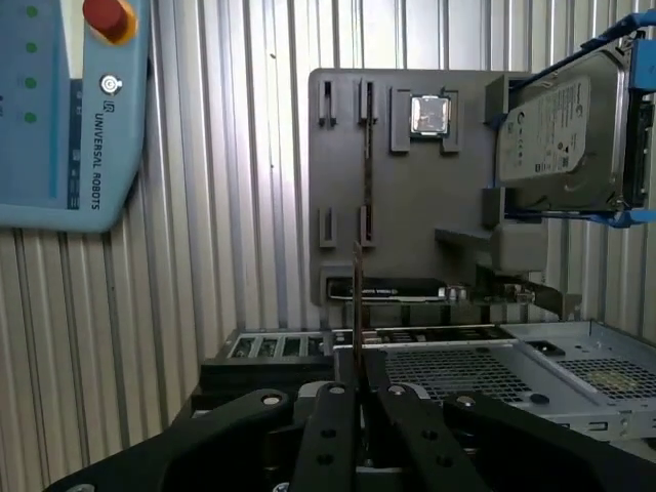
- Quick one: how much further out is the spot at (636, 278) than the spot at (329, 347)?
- Looks like 62 mm.
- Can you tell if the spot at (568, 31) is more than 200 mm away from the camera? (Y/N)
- Y
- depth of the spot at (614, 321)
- About 399 mm.
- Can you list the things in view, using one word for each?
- pendant, button, wall, holder, processor, drive, chassis, gripper
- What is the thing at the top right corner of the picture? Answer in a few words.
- A hard drive in a blue caddy.
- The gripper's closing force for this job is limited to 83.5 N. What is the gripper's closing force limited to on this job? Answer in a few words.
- 83.5 N
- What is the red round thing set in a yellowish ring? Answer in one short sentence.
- It is an emergency stop button.
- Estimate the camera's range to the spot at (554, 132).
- I'd estimate 280 mm.
